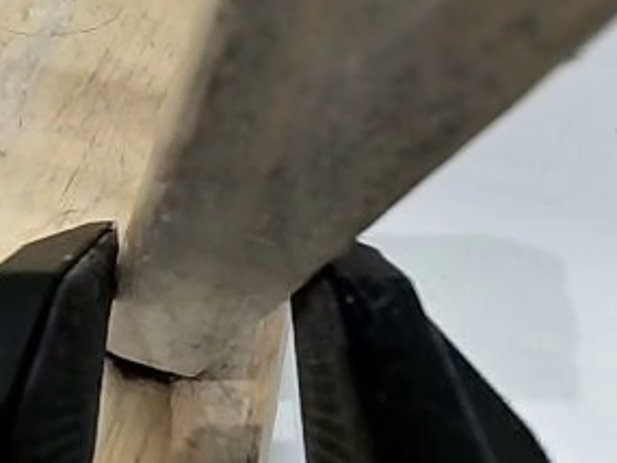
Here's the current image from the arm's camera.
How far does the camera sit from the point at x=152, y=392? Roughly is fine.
About 121 mm
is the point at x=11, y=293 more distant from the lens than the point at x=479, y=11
Yep
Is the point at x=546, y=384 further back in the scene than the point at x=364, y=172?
Yep
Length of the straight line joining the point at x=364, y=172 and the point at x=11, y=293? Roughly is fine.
About 39 mm
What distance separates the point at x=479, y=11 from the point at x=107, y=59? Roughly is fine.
About 148 mm
